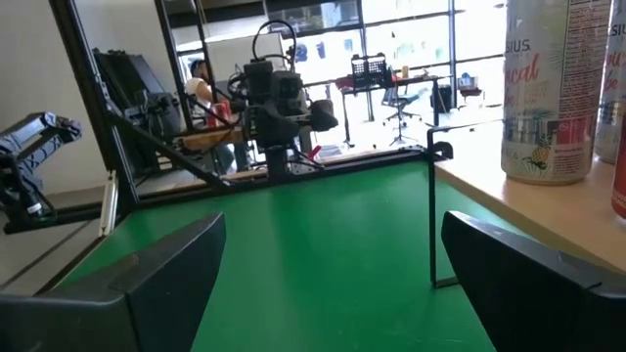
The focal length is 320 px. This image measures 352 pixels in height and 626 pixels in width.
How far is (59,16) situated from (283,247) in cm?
62.1

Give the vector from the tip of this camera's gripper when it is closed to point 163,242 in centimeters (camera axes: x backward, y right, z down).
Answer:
(2.9, -4.8, -0.2)

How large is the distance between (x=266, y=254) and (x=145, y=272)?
41.9 centimetres

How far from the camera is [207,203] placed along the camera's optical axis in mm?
721

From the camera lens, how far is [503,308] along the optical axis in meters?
0.079

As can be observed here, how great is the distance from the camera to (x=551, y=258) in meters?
0.071

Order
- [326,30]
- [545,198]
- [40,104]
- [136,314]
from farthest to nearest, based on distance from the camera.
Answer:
[326,30] > [40,104] > [545,198] > [136,314]

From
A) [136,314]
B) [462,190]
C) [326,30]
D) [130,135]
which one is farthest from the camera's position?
[326,30]

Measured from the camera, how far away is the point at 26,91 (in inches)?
118.48

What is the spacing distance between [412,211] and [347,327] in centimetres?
27.2

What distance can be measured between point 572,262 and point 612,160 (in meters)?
0.243

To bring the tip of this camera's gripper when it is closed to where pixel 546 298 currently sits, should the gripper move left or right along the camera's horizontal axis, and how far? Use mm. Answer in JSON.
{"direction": "right", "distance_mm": 39}

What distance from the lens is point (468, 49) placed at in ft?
12.690

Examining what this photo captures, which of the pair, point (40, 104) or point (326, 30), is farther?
point (326, 30)

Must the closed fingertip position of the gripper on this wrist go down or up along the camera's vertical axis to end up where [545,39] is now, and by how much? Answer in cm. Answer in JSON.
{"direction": "up", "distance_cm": 10.8}

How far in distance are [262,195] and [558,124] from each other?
1.930 feet

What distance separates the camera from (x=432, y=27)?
3801 mm

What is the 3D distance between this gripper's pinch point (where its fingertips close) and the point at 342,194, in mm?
553

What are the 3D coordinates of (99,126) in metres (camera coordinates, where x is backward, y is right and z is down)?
(-0.655, -0.441, -0.104)

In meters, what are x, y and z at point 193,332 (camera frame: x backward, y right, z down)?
(-0.084, -0.032, 0.042)

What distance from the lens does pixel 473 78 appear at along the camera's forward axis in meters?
3.948

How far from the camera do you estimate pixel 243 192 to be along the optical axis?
0.764 meters

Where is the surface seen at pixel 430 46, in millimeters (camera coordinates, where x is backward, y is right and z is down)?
(-3853, 1452, -1585)

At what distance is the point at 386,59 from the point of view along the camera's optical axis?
12.351ft

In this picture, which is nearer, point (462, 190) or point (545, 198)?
point (545, 198)

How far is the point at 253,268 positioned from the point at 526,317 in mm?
404

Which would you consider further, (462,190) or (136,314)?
(462,190)
